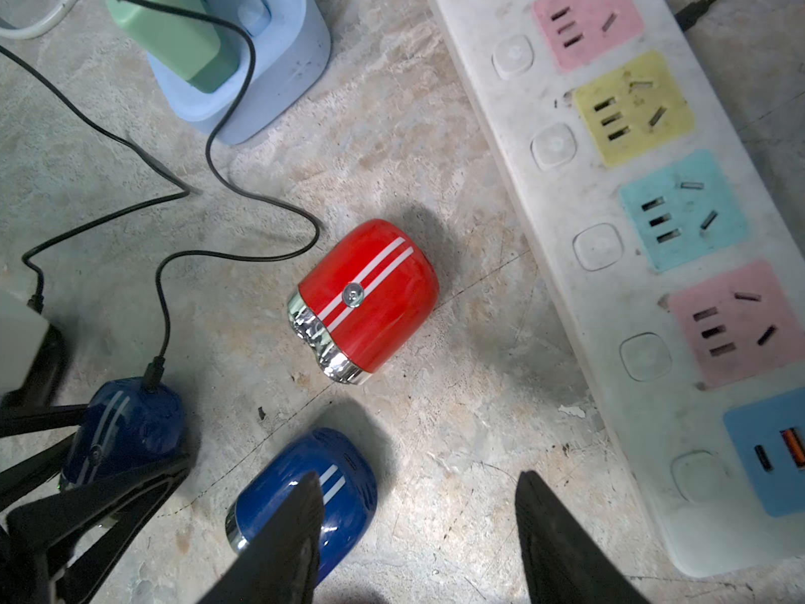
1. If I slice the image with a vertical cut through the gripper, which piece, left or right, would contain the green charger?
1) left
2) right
1)
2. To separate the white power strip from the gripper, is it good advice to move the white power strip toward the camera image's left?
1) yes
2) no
2)
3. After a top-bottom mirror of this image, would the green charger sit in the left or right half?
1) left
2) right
1)
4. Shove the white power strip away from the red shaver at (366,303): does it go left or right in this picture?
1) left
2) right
2)
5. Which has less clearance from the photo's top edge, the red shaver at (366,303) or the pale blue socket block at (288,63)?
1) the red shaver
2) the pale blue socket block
2)
